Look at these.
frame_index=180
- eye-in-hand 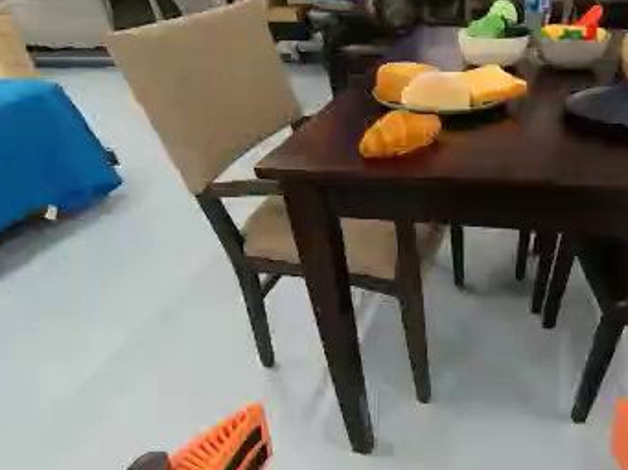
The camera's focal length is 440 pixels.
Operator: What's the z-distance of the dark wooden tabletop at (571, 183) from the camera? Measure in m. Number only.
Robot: 0.506
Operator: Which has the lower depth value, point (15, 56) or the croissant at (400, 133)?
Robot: croissant at (400, 133)
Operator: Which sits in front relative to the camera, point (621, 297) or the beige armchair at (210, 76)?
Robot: point (621, 297)
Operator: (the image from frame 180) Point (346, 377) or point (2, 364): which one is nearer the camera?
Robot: point (346, 377)
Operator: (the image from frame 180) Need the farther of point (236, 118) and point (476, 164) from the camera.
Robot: point (236, 118)
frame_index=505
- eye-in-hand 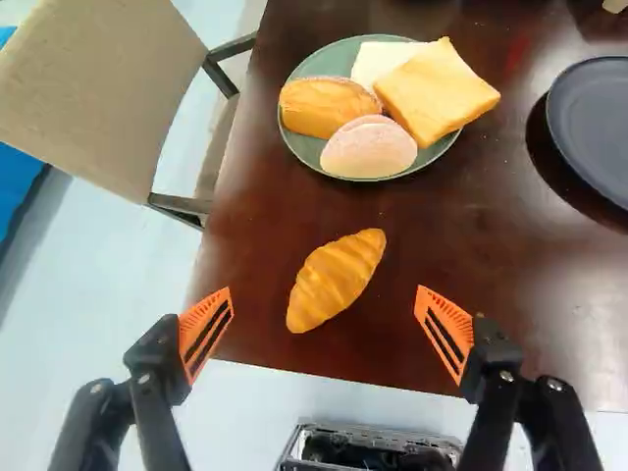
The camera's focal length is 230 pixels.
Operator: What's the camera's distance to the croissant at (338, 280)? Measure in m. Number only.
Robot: 0.231
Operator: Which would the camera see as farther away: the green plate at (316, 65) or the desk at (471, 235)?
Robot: green plate
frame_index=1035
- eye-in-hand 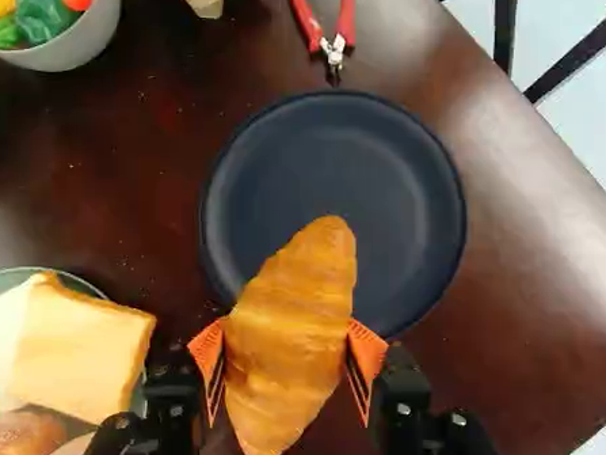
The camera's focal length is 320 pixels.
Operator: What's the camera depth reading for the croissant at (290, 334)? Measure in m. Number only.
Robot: 0.144
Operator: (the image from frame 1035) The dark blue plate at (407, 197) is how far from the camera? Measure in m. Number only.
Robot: 0.334
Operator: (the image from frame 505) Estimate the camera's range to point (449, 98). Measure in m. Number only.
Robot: 0.278
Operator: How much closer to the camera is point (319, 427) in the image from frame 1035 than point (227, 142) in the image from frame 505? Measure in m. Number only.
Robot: 0.065
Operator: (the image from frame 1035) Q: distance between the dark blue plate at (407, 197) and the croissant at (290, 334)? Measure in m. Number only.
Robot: 0.232
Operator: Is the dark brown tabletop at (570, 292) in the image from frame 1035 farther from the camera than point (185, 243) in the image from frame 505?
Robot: No
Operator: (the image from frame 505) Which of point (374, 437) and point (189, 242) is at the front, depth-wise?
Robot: point (374, 437)
